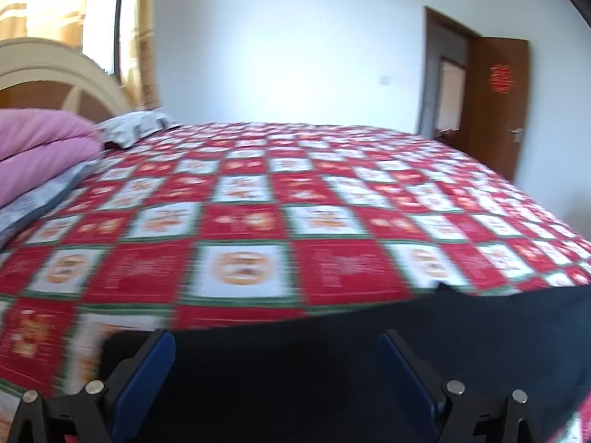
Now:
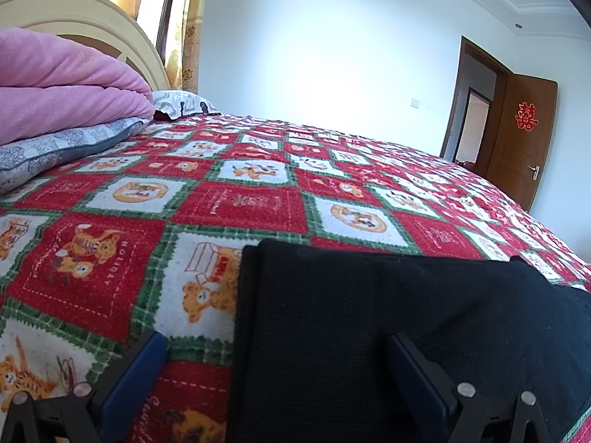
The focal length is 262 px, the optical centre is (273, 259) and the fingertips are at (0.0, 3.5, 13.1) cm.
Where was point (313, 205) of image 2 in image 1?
[197, 261]
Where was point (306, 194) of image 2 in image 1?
[197, 247]
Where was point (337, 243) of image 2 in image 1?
[198, 308]
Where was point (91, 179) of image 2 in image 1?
[36, 254]
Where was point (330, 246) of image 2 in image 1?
[187, 315]
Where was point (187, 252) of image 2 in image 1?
[85, 332]
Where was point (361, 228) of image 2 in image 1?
[236, 282]
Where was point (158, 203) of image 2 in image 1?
[74, 282]
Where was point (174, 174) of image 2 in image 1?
[95, 240]
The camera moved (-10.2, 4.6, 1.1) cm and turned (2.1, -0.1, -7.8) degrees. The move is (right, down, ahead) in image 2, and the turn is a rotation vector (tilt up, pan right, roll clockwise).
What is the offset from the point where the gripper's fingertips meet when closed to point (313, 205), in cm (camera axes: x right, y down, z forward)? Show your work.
Same point in image 1: (197, 261)
Lens distortion: small
Corrected for the turn = (197, 261) rotated by (-2.1, 0.1, 7.8) degrees = (197, 260)
Shift in x = 197 - 313 = -116 px
Pixels from centre = 197 - 273 = -76 px
Depth = (focal length * move right - pixels from centre * move ahead) / shift = (262 * (-10.2) - (-76) * 1.1) / (-116) = (-2672.4 - (-83.6)) / (-116) = -2588.8 / (-116) = 22.3 cm
Right of the camera = (x - centre x) * depth / focal length = (313 - 273) * 22.3 / 262 = 3.4 cm
Down from the camera = (y - centre y) * depth / focal length = (205 - 259) * 22.3 / 262 = -4.6 cm
Offset = (right, down, depth) - fingertips = (3.4, -4.6, 22.3) - (0.0, 3.5, 13.1) = (3.4, -8.1, 9.2) cm
Is that point where the fingertips would close? no
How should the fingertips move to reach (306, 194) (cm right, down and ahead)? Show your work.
Same point in image 1: (197, 247)
Lens distortion: small
Corrected for the turn = (197, 247) rotated by (-2.1, 0.1, 7.8) degrees = (199, 246)
Shift in x = 199 - 306 = -107 px
Pixels from centre = 199 - 273 = -74 px
Depth = (focal length * move right - pixels from centre * move ahead) / shift = (262 * (-10.2) - (-74) * 1.1) / (-107) = (-2672.4 - (-81.4)) / (-107) = -2591 / (-107) = 24.2 cm
Right of the camera = (x - centre x) * depth / focal length = (306 - 273) * 24.2 / 262 = 3.0 cm
Down from the camera = (y - centre y) * depth / focal length = (194 - 259) * 24.2 / 262 = -6.0 cm
Offset = (right, down, depth) - fingertips = (3.0, -6.0, 24.2) - (0.0, 3.5, 13.1) = (3.0, -9.5, 11.1) cm
Is that point where the fingertips would close? no
